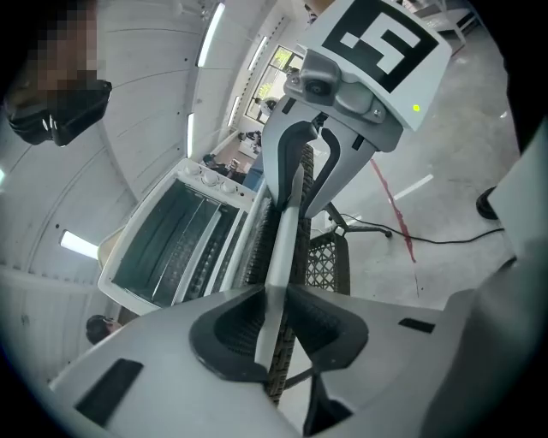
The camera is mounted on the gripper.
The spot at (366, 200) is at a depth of 79.0 cm.
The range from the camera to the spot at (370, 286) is 53.5 cm.
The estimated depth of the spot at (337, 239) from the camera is 44.9 cm.
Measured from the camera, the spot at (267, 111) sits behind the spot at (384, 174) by 202.5 cm.
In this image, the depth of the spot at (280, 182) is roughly 12.1 cm.
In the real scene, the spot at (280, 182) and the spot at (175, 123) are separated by 383.4 cm, point to point.
